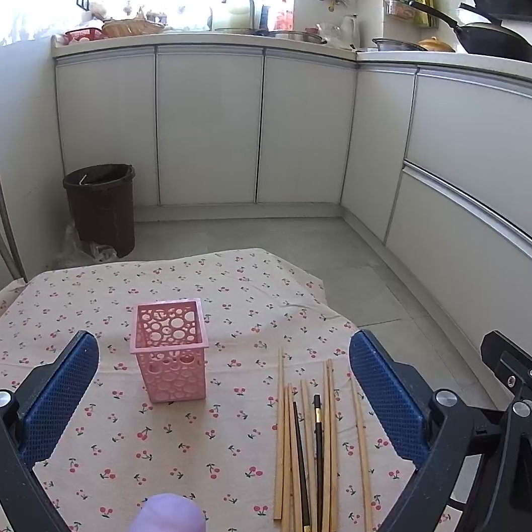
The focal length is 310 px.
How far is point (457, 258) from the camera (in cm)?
66.6
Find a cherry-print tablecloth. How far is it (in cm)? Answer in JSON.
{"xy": [175, 443], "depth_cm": 28.4}
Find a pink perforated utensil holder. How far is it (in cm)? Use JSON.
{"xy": [170, 353], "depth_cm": 28.9}
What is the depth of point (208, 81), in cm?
102.9
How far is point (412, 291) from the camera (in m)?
0.913
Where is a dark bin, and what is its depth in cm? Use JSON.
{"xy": [102, 209], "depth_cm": 94.3}
